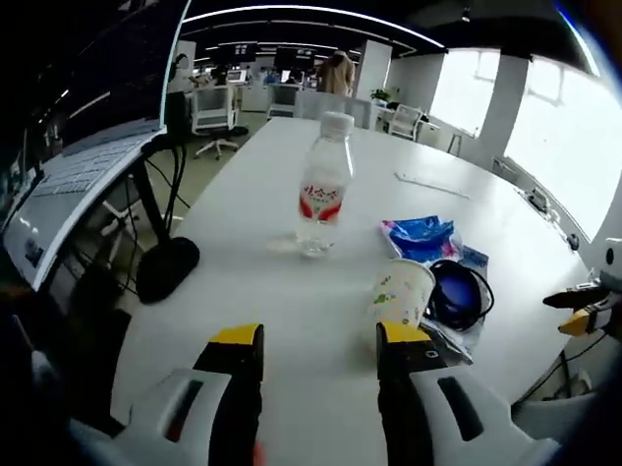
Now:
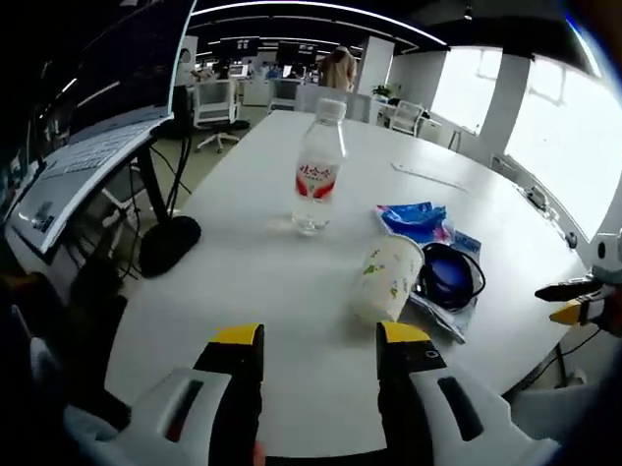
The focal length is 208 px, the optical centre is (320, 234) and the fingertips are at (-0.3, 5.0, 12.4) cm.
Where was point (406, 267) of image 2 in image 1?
[417, 296]
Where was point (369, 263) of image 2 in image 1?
[380, 292]
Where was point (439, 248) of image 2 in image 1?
[448, 264]
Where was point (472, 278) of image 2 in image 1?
[480, 295]
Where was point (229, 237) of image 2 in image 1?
[229, 258]
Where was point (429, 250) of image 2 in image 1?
[438, 268]
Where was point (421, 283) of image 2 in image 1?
[430, 306]
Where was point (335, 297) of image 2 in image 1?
[342, 323]
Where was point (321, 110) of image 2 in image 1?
[327, 125]
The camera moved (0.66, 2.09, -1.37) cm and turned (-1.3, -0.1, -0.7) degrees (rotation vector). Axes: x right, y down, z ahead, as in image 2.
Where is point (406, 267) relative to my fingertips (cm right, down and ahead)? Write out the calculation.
Match in image 1: (417, 296)
Lens distortion: too large to triangulate
Depth: about 18.4 cm
Right of the camera: about 8.1 cm
Down from the camera: about 3.1 cm
From the fingertips = (right, down, depth) - fingertips = (8.1, 3.1, 18.4) - (-0.3, 5.0, 12.4) = (8.4, -1.9, 6.0) cm
If I closed now, would that point be between the fingertips? no
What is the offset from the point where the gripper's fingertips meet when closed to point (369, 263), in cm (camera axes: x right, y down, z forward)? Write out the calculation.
Match in image 1: (380, 292)
Lens distortion: small
Without the rotation = (380, 292) rotated by (1.3, 0.1, 0.7) degrees = (379, 288)
Parallax in y = 288 - 263 = 25 px
Pixels from centre = 288 - 234 = 54 px
Depth = (focal length * move down - pixels from centre * move ahead) / parallax = (208 * 2.09 - 54 * (-1.37)) / 25 = (434.72 - (-73.98)) / 25 = 508.7 / 25 = 20.3 cm
Right of the camera = (x - centre x) * depth / focal length = (369 - 320) * 20.3 / 208 = 4.8 cm
Down from the camera = (y - centre y) * depth / focal length = (263 - 234) * 20.3 / 208 = 2.8 cm
From the fingertips = (right, down, depth) - fingertips = (4.8, 2.8, 20.3) - (-0.3, 5.0, 12.4) = (5.1, -2.2, 7.9) cm
If I closed now, would that point be between the fingertips? no
